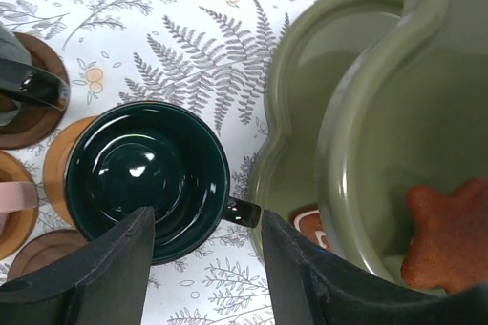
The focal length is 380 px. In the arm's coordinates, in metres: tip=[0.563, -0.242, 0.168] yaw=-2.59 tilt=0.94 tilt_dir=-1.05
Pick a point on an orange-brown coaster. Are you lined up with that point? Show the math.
Orange-brown coaster: at (3, 167)
Going straight down, the gripper lands at: (203, 212)
Offset right in the image ≈ -0.150 m
Offset up in the image ≈ 0.030 m
Image right, in the arm's axes = (cos(yaw), sin(yaw)) = (cos(-2.59), sin(-2.59)) = (-0.852, -0.524)
Image up, in the arm's axes = (-sin(yaw), cos(yaw)) = (0.524, -0.852)
Move = offset right * image right + offset up * image up = -0.150 * (-0.852, -0.524) + 0.030 * (0.524, -0.852) = (0.144, 0.053) m
New position = tip + move = (0.563, -0.242) + (0.144, 0.053) = (0.707, -0.189) m
Length of the move = sqrt(0.144^2 + 0.053^2) = 0.153 m
Lined up (within 0.02 m)? 0.153 >= 0.02, so no
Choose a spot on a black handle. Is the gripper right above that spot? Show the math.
Black handle: at (24, 83)
Going straight down, the gripper lands at: (203, 212)
Offset right in the image ≈ -0.089 m
Offset up in the image ≈ 0.063 m
Image right, in the arm's axes = (cos(yaw), sin(yaw)) = (cos(-2.59), sin(-2.59)) = (-0.852, -0.524)
Image up, in the arm's axes = (-sin(yaw), cos(yaw)) = (0.524, -0.852)
Move = offset right * image right + offset up * image up = -0.089 * (-0.852, -0.524) + 0.063 * (0.524, -0.852) = (0.109, -0.007) m
New position = tip + move = (0.563, -0.242) + (0.109, -0.007) = (0.672, -0.249) m
Length of the move = sqrt(0.109^2 + (-0.007)^2) = 0.109 m
Lined up (within 0.02 m)? 0.109 >= 0.02, so no
